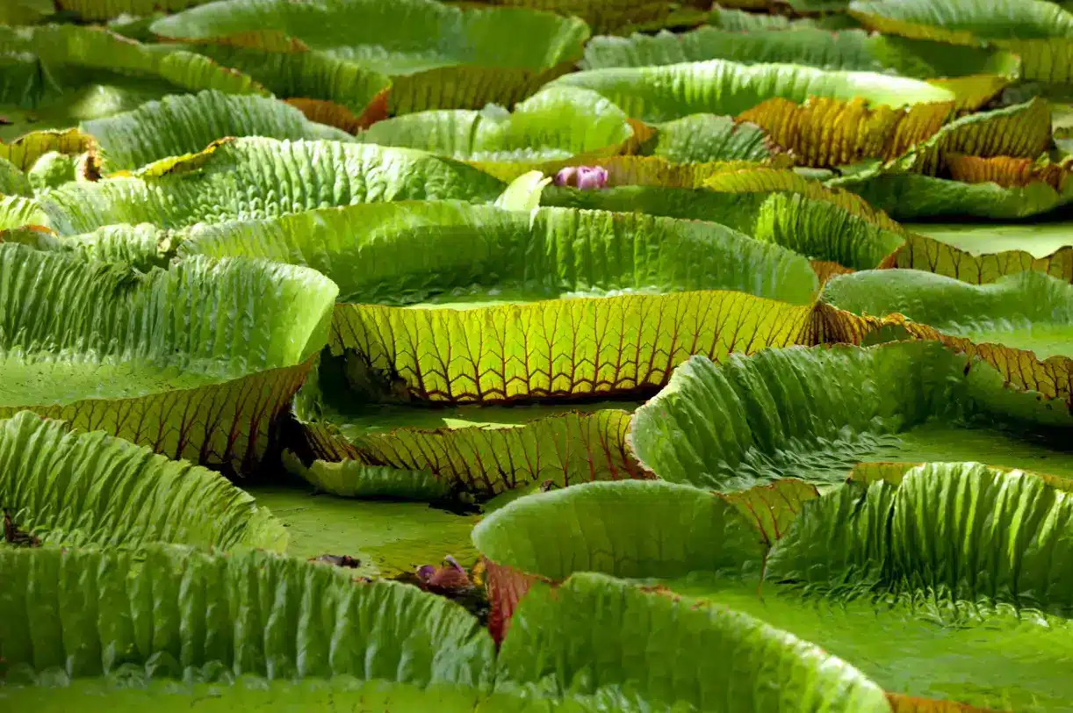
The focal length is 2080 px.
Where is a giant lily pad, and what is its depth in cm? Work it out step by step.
Pixel: (518, 327)
Endpoints: (183, 254), (810, 309)
Apparent size = √((810 - 183)² + (309 - 254)²) = 629 px
Real size ≈ 130.0 cm
Depth = focal length · real size / apparent size = 2080 · 130.0 / 629 = 429.9 cm
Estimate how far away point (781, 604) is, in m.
3.323
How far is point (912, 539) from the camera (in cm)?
341.4
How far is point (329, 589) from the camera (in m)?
3.084
